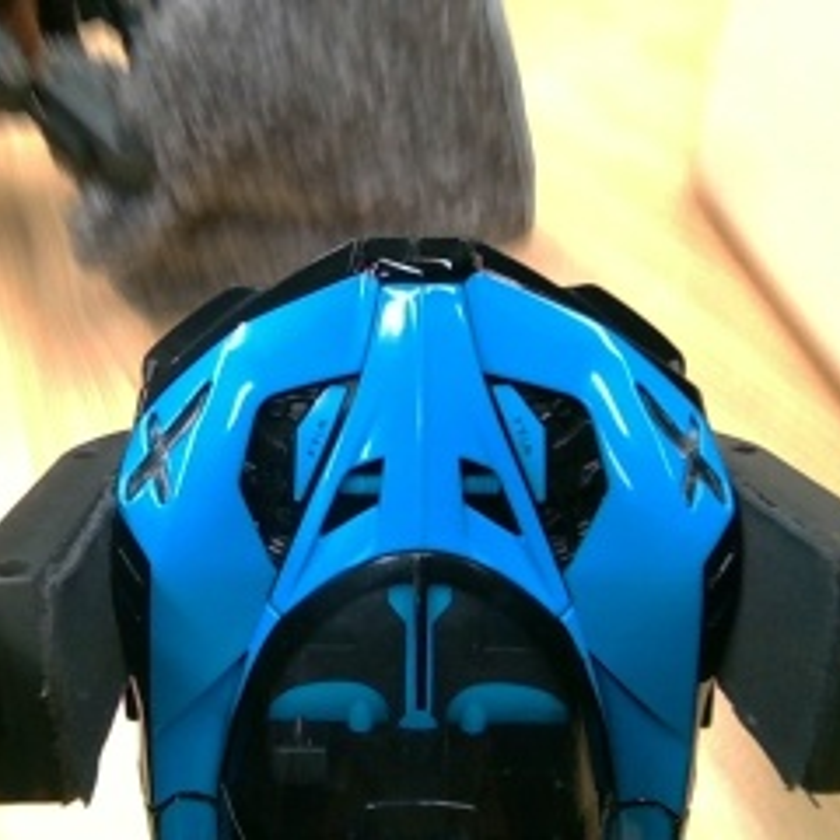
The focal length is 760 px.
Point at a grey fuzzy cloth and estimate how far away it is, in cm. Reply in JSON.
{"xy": [323, 113], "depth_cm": 21.5}
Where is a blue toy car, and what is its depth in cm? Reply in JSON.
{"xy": [428, 537], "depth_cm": 7.1}
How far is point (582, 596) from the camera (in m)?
0.074
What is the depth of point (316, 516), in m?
0.073
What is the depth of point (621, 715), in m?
0.075
